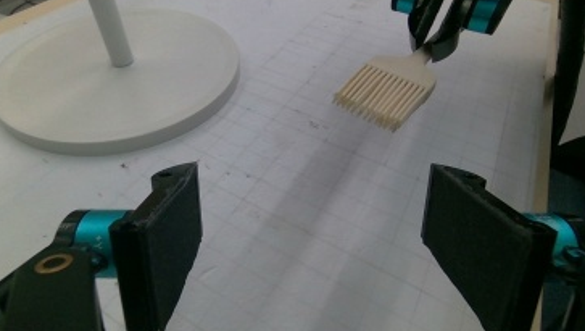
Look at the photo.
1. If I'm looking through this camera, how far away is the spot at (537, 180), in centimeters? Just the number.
25.9
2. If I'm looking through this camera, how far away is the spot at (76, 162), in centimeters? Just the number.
24.2
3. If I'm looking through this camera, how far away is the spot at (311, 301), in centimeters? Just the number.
18.8
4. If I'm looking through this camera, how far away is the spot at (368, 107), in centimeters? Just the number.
14.0
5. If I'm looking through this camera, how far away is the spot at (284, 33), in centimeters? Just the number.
37.5
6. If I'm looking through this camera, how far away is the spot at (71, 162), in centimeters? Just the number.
24.1
